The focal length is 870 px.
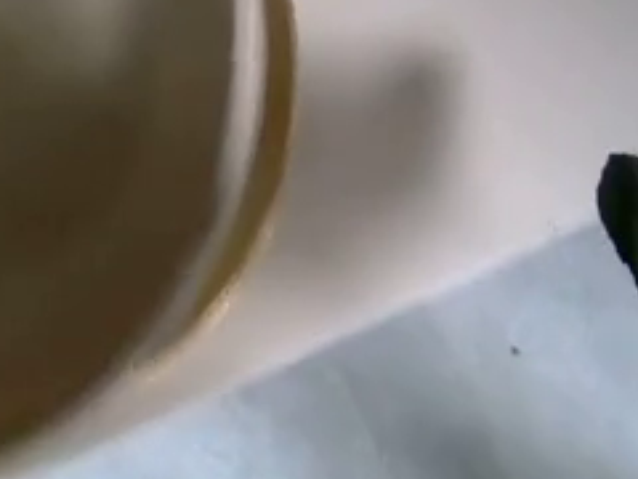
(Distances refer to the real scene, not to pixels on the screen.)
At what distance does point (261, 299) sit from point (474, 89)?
0.068 metres

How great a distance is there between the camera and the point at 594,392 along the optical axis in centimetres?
59.6

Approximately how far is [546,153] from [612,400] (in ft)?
1.455

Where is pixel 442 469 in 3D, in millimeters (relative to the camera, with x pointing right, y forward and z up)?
(82, 621, -157)

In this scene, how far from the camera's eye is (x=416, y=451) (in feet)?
2.043

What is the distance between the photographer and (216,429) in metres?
0.649

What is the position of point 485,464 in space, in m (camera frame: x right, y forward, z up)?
(0.109, 0.616, -0.151)

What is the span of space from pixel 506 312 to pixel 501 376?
0.142ft

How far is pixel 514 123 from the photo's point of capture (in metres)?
0.191

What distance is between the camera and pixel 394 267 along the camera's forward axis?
0.659 feet

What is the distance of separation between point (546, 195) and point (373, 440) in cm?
46.0

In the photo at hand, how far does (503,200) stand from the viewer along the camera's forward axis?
19.4cm

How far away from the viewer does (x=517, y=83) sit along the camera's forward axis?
0.190 meters

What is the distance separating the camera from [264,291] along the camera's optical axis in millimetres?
207

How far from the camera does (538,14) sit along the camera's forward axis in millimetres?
188

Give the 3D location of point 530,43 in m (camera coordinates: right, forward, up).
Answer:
(0.044, 0.189, 0.041)

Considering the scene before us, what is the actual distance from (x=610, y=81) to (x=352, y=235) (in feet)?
0.206

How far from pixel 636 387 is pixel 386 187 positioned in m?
0.447
